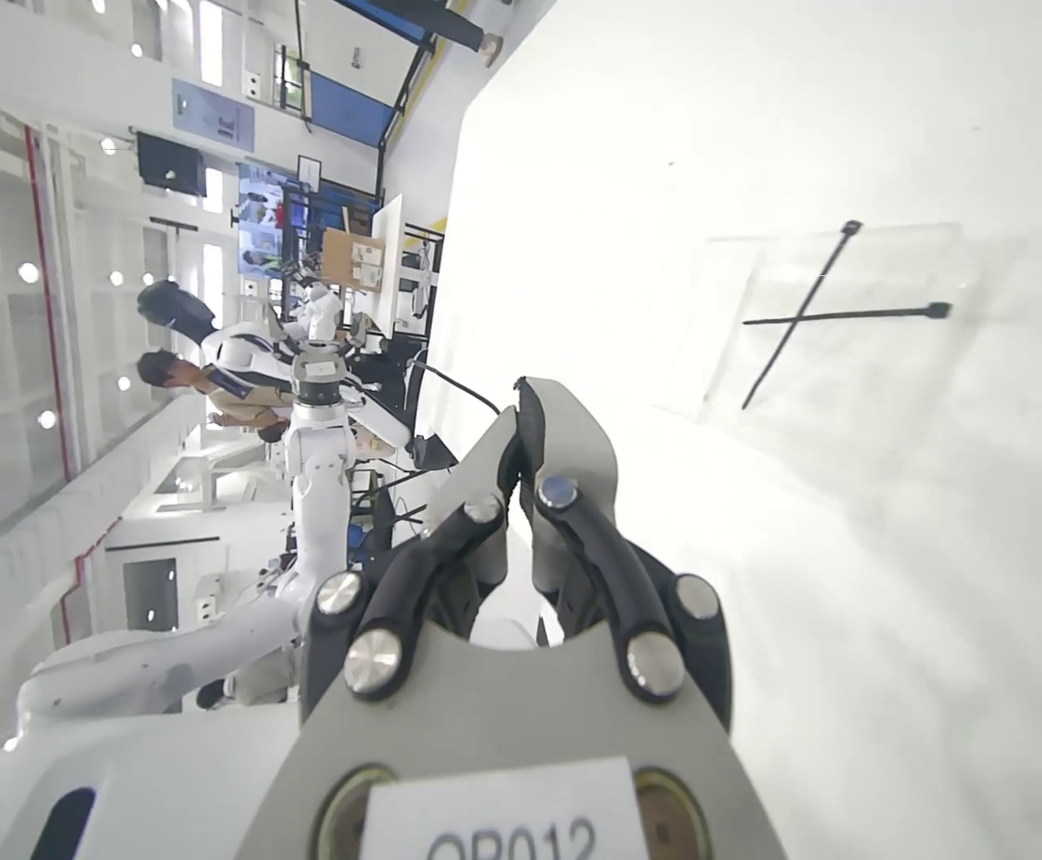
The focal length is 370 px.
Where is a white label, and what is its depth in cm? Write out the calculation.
Pixel: (576, 810)
Edges: (367, 808), (637, 808)
Size in the image = 637 − 367 = 270 px
Real size ≈ 3.3 cm
Depth = focal length × real size / size in the image = 370 × 3.3 / 270 = 4.5 cm
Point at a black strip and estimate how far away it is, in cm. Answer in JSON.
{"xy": [218, 536], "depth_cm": 471.2}
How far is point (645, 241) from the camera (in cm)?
28.1
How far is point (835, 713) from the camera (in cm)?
16.5
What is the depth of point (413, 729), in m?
0.052
